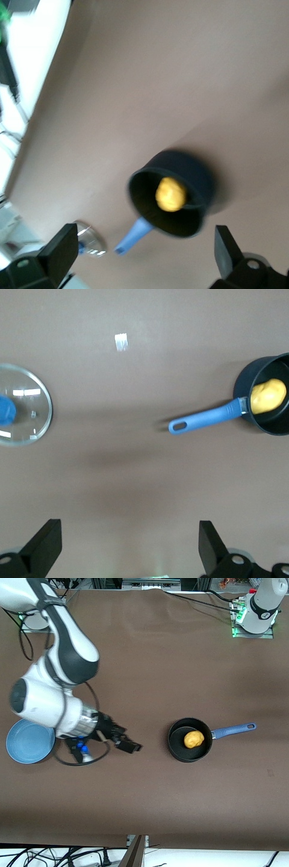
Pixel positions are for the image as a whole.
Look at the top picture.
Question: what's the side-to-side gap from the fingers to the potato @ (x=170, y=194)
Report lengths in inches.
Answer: Right 1.0 in

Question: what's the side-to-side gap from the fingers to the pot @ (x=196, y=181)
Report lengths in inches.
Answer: Right 2.8 in

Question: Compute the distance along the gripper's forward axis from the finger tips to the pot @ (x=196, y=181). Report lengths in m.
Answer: 0.250 m

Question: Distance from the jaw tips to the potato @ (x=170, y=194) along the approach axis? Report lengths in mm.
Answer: 288 mm

